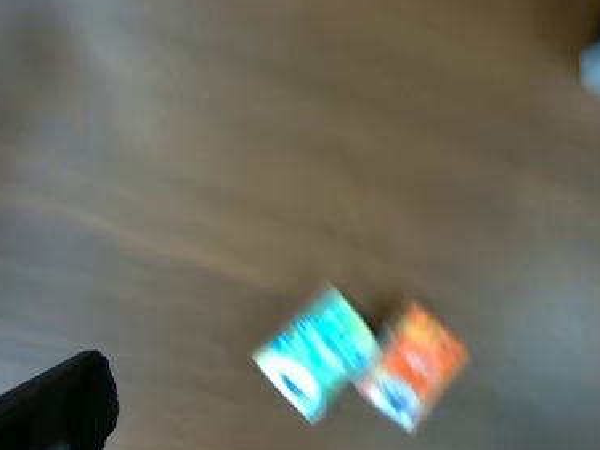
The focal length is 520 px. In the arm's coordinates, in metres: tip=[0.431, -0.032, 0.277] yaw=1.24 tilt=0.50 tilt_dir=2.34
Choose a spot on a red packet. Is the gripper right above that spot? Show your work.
Red packet: at (419, 364)
Going straight down, the gripper lands at: (277, 236)
Error right in the picture: about 0.099 m
Error up in the picture: about -0.091 m
Picture right, in the arm's axes = (cos(yaw), sin(yaw)) = (cos(1.24), sin(1.24)) = (0.325, 0.946)
Picture up, in the arm's axes = (-sin(yaw), cos(yaw)) = (-0.946, 0.325)
Move = error right * picture right + error up * picture up = 0.099 * (0.325, 0.946) + (-0.091) * (-0.946, 0.325) = (0.118, 0.064) m
Goal = tip + move = (0.431, -0.032) + (0.118, 0.064) = (0.549, 0.032) m
Distance to move = sqrt(0.118^2 + 0.064^2) = 0.134 m
Lined up (within 0.02 m)? 0.134 >= 0.02, so no
